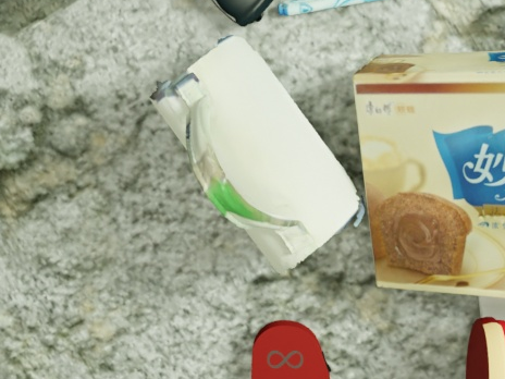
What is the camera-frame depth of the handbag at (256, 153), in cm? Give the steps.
Edge pixels: (189, 66), (322, 245)
Actual size parallel to the image plane ≈ 14.2 cm
Size in pixels = sqrt((322 - 189)^2 + (245 - 66)^2) = 223 px
Focal length ≈ 1000 px
Distance from the camera = focal length * actual size / size in pixels = 1000 * 14.2 / 223 = 63.7 cm
